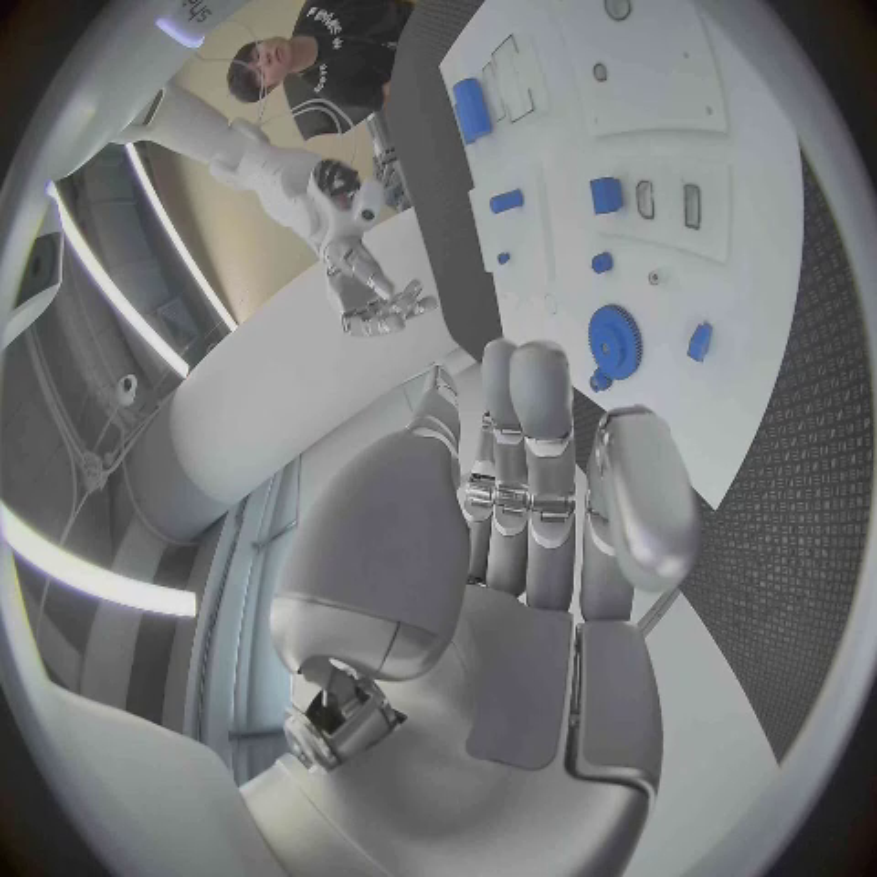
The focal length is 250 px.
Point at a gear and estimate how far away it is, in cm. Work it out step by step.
Location: (612, 337)
Edges: (614, 304), (617, 380)
Size in the image = sqrt((617 - 614)**2 + (380 - 304)**2) = 76 px
True size ~ 6.0 cm
Distance from the camera = focal length * true size / size in the image = 250 * 6.0 / 76 = 19.7 cm
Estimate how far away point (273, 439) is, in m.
1.20
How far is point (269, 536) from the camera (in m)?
1.56
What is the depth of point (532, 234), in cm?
23.4
